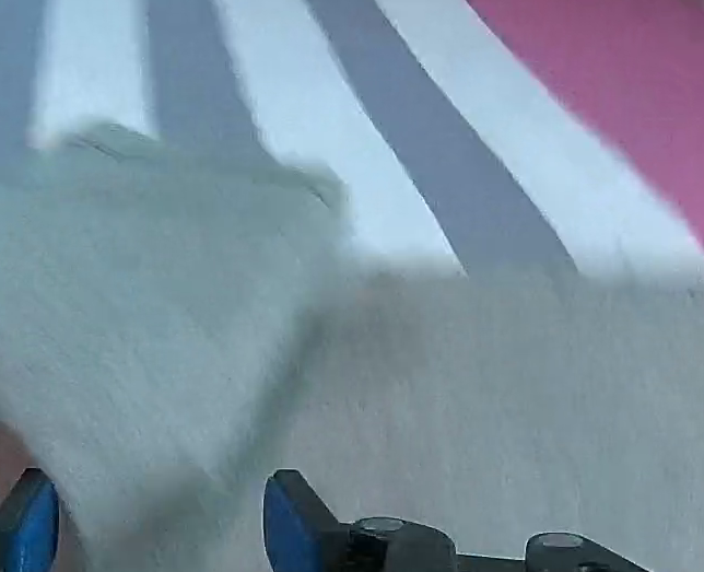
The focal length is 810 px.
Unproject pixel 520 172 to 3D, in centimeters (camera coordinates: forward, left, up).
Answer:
(35.2, -7.5, 4.9)

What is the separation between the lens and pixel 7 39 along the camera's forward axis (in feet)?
1.370

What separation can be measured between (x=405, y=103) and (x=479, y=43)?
4.14 inches

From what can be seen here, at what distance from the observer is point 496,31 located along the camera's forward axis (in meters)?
0.488

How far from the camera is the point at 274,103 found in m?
0.377

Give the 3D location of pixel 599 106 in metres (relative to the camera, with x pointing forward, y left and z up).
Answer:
(0.422, -0.137, 0.095)

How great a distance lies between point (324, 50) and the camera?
428 millimetres

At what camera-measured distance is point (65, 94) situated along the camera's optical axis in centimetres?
36.8

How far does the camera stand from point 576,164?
0.366 meters

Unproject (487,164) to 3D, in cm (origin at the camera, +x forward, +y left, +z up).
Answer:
(35.4, -6.0, 5.2)

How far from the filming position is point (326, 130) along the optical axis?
1.186 ft

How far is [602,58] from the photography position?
1.561ft

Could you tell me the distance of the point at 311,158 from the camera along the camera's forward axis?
34.0 centimetres
